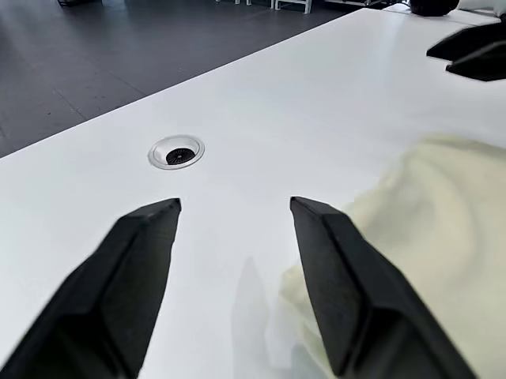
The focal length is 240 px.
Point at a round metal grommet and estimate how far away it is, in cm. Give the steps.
Position in the image: (176, 151)
Opposite edges: (148, 159), (203, 145)
Apparent size = √((203 − 148)² + (159 − 145)²) = 57 px
Physical size ≈ 6.5 cm
Distance from the camera = focal length × physical size ÷ apparent size = 240 × 6.5 ÷ 57 = 27.4 cm
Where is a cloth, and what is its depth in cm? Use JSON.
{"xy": [432, 215], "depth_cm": 19.2}
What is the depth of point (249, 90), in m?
0.378
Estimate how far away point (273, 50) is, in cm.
50.2
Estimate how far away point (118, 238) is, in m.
0.065
